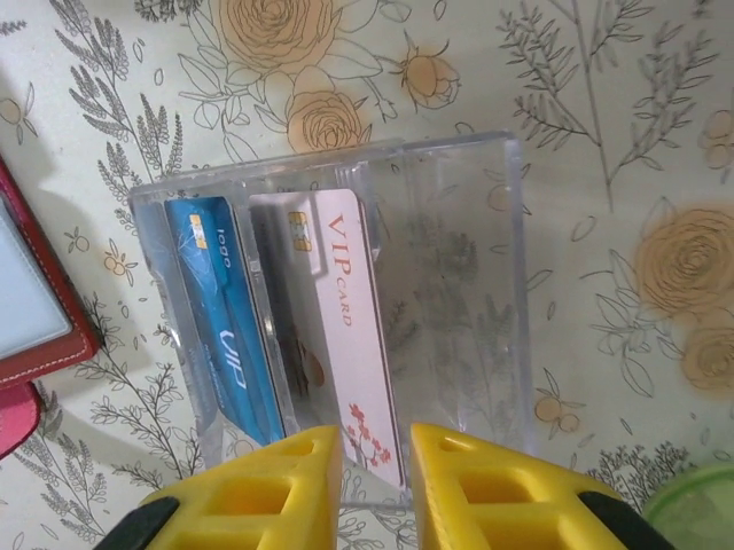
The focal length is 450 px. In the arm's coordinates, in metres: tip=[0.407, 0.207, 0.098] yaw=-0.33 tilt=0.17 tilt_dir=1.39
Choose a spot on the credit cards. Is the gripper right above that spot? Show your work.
Credit cards: pixel (350, 321)
Spot straight below the gripper: (377, 381)
Offset right in the image ≈ -0.007 m
Offset up in the image ≈ 0.015 m
Image right, in the arm's axes = (cos(yaw), sin(yaw)) = (cos(-0.33), sin(-0.33)) = (0.946, -0.324)
Image up, in the arm's axes = (-sin(yaw), cos(yaw)) = (0.324, 0.946)
Move = offset right × image right + offset up × image up = -0.007 × (0.946, -0.324) + 0.015 × (0.324, 0.946) = (-0.002, 0.016) m
Goal = tip + move = (0.407, 0.207) + (-0.002, 0.016) = (0.405, 0.223) m
Length of the move = √((-0.002)² + 0.016²) = 0.016 m
Lined up (within 0.02 m)? 0.016 < 0.02, so yes
